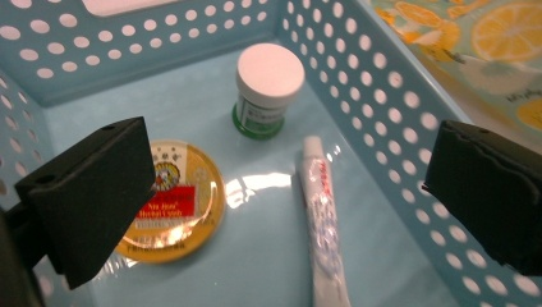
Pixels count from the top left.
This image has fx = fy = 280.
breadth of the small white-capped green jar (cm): 3.5
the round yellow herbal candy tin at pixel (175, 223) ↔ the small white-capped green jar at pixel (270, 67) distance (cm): 10.3
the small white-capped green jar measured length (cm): 6.5
